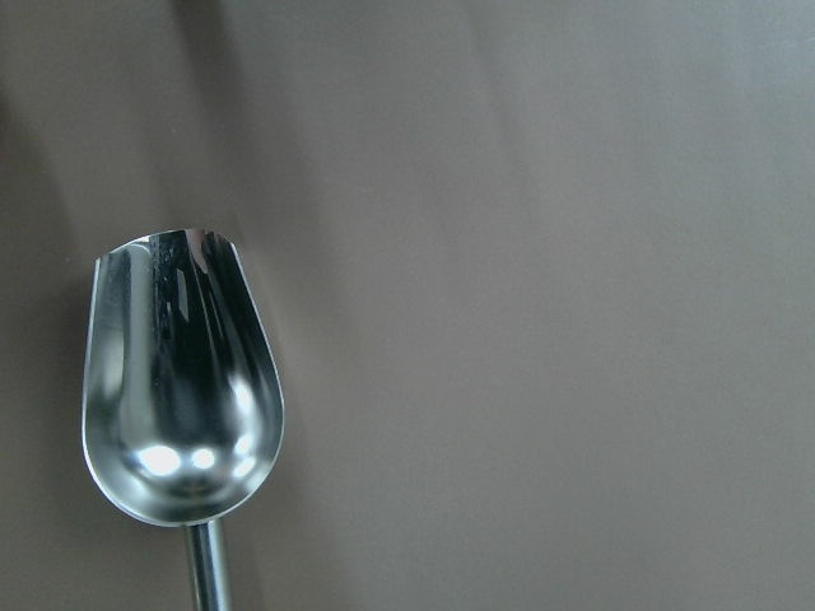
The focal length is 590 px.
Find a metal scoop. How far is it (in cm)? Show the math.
Pixel: (182, 400)
Endpoints: (83, 420), (283, 420)
Size in the image = 283 - 83 = 200 px
Real size ≈ 9.7 cm
Depth = focal length × real size / size in the image = 590 × 9.7 / 200 = 28.6 cm
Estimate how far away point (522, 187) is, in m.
0.335
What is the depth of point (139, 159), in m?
0.319
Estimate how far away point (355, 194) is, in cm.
32.9
